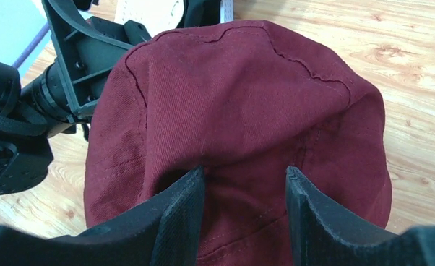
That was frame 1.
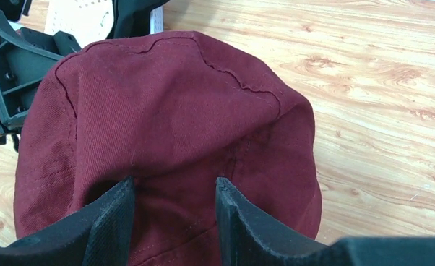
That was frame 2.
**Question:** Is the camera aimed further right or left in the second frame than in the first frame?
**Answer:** right

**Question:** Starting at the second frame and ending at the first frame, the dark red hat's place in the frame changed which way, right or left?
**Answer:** right

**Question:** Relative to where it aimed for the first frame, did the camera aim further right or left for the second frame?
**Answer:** right

